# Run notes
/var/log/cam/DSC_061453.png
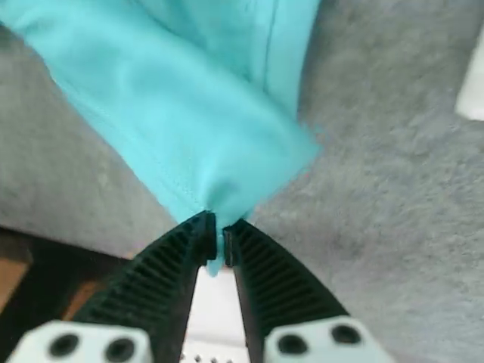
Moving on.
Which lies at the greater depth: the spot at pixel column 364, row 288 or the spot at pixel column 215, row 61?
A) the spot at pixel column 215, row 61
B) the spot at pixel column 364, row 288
B)
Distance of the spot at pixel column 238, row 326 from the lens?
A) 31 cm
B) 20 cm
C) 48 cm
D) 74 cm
A)
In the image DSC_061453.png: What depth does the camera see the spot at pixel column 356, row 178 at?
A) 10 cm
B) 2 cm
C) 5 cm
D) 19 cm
D)
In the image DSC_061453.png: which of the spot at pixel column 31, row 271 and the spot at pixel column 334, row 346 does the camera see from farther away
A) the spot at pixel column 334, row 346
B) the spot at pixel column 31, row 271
B)
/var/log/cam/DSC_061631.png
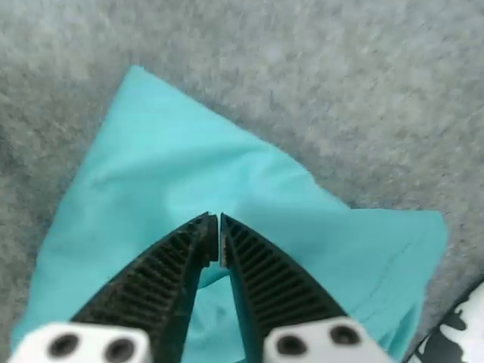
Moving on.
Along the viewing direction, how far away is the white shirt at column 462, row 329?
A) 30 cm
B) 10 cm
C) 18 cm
C)
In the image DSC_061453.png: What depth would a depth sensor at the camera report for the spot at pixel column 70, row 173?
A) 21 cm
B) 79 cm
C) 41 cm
A)
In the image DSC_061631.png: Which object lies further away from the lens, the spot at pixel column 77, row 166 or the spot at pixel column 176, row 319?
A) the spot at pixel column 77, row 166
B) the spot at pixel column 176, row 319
A)
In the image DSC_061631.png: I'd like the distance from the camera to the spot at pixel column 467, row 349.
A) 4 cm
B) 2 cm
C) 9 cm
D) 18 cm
D)
